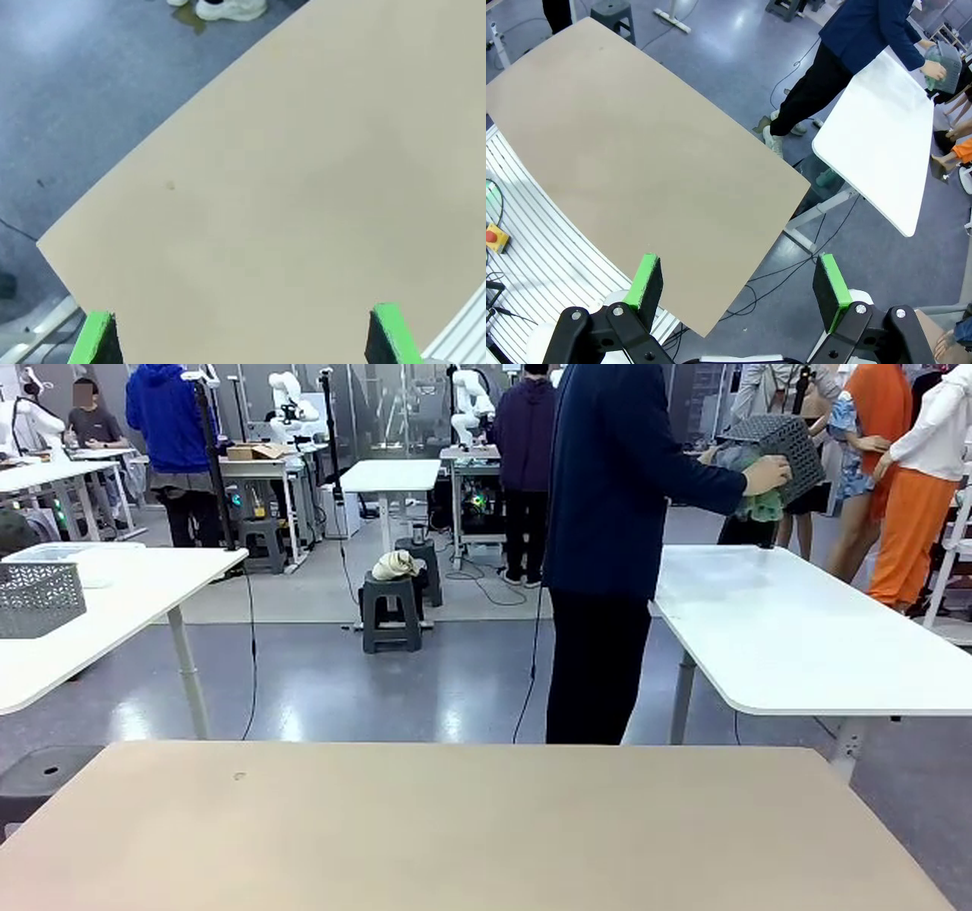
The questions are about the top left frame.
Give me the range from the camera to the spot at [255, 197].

75.4 centimeters.

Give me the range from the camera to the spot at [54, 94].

193.2 centimeters.

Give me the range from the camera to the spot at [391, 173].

74.2 centimeters.

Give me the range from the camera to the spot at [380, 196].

73.2 centimeters.

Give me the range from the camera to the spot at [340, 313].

68.1 centimeters.

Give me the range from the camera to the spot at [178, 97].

184.8 centimeters.

